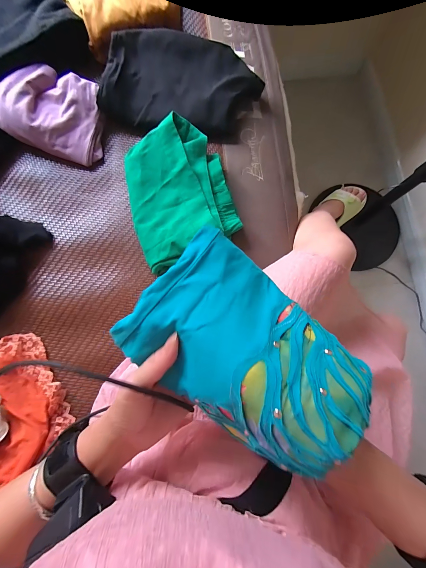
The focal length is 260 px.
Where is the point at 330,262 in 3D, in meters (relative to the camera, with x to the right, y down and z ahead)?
(0.173, -0.032, 0.378)

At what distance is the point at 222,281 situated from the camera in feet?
0.719

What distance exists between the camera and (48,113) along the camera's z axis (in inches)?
18.75

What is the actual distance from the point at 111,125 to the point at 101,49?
0.153 meters

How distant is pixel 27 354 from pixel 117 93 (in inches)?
19.47

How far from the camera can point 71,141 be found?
1.583 feet

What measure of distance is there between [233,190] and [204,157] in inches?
3.10

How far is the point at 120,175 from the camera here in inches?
19.96

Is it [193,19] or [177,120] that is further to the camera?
[193,19]

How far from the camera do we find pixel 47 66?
486 mm

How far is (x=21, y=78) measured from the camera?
1.561 feet

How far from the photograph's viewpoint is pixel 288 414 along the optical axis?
0.187 m

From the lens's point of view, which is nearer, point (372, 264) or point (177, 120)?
point (177, 120)

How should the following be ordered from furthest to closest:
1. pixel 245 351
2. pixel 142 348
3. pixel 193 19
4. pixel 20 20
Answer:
pixel 193 19, pixel 20 20, pixel 142 348, pixel 245 351

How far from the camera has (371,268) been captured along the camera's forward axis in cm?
99.4

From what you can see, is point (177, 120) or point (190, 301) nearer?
point (190, 301)

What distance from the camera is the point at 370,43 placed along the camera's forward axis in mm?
944

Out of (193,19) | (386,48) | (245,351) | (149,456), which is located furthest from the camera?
(386,48)

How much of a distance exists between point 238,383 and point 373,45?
1354mm

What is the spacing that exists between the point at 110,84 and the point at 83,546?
0.630m

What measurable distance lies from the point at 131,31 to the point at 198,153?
28.1cm

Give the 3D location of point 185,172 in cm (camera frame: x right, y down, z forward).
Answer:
(-5.0, -19.8, 45.2)

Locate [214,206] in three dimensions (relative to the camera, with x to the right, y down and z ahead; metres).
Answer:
(0.003, -0.138, 0.453)
